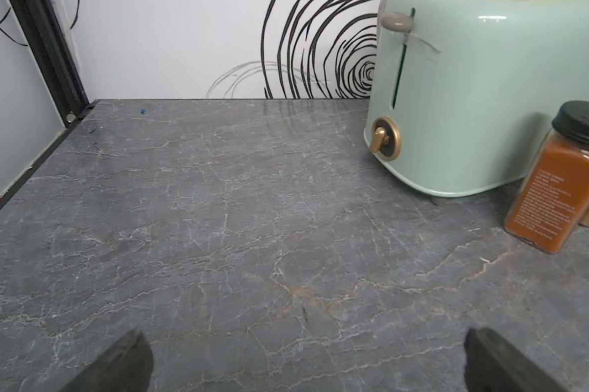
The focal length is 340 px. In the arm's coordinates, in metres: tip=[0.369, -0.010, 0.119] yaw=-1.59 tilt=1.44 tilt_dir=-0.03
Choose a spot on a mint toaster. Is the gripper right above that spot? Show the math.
Mint toaster: pixel (485, 57)
Spot straight below the gripper: below the image
Error right in the image ≈ 0.122 m
Error up in the image ≈ 0.171 m
Image right, in the arm's axes = (cos(yaw), sin(yaw)) = (cos(-1.59), sin(-1.59)) = (-0.019, -1.000)
Image up, in the arm's axes = (-sin(yaw), cos(yaw)) = (1.000, -0.019)
Move = error right × image right + error up × image up = 0.122 × (-0.019, -1.000) + 0.171 × (1.000, -0.019) = (0.169, -0.125) m
New position = tip + move = (0.369, -0.010) + (0.169, -0.125) = (0.538, -0.135) m
Length of the move = √(0.169² + (-0.125)²) = 0.210 m
Lined up (within 0.02 m)? 0.210 ≥ 0.02, so no
